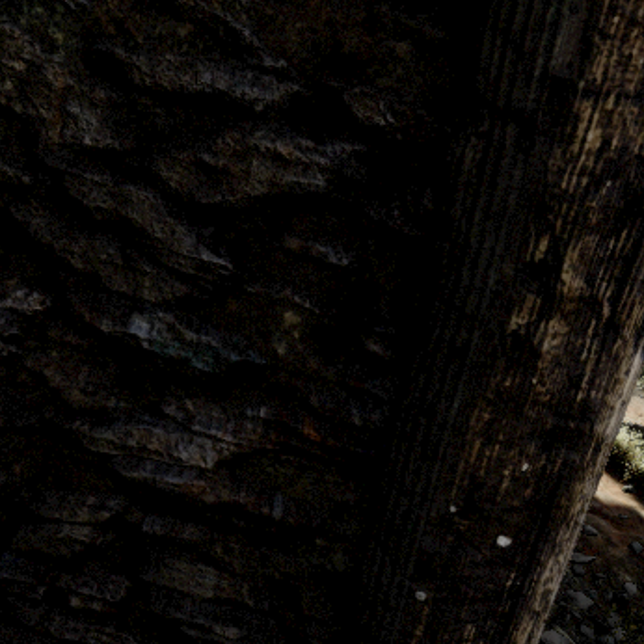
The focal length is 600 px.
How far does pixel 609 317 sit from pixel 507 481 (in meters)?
0.36

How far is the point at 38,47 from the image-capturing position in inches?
43.7

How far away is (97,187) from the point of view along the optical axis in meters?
1.16

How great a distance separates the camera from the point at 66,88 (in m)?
1.13

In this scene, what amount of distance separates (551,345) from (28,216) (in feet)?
3.35

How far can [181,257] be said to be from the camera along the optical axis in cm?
120

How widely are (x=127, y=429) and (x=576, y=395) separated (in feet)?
2.98

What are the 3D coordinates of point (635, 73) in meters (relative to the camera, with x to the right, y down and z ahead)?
(0.48, -0.38, 1.02)

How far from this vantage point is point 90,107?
113 cm

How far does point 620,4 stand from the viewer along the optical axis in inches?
40.1

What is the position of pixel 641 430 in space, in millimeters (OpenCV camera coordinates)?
(2949, 1067, 5688)

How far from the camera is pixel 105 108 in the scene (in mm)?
1137

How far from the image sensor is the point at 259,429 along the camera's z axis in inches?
49.6

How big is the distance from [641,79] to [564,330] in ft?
1.33

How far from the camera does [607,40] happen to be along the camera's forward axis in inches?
40.5

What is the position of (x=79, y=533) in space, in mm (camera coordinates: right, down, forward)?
(-567, 495, 1293)

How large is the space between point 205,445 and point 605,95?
0.97m

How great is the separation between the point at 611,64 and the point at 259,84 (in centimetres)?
58
